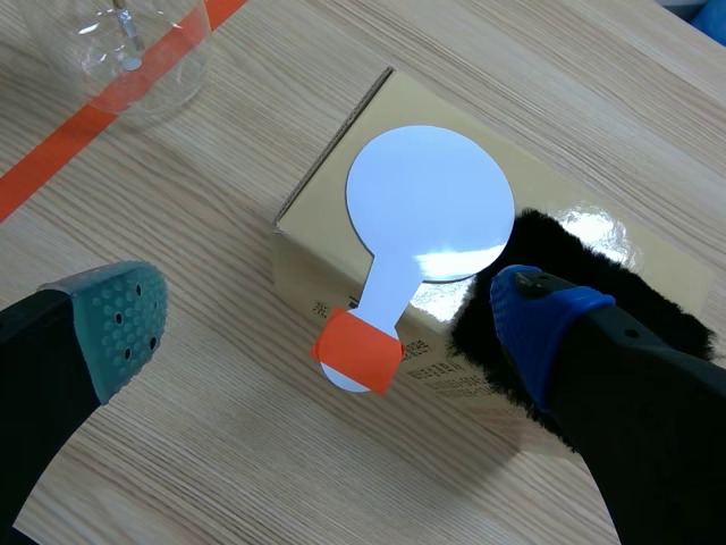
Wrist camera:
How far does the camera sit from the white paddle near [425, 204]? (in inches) 7.1 in
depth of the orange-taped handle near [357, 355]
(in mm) 159 mm
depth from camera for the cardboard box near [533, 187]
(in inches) 7.6 in
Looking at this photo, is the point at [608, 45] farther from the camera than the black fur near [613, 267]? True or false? true
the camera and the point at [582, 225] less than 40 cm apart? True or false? true
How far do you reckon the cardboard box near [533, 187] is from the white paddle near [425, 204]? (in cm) 5.2 cm
